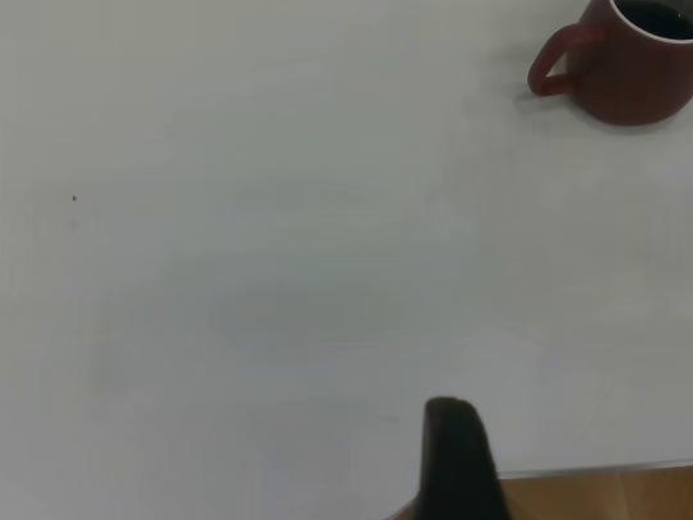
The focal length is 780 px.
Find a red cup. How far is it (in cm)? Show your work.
Position in the image: (640, 46)
Opposite edges: (588, 3), (691, 96)
Apparent span = √((691 - 588)² + (96 - 3)²) = 139 px
Real span ≈ 9.7 cm
Distance from the camera = focal length × real span / apparent span = 780 × 9.7 / 139 = 54.4 cm
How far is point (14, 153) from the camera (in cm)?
56.2
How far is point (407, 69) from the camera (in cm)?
59.6
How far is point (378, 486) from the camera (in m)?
0.099
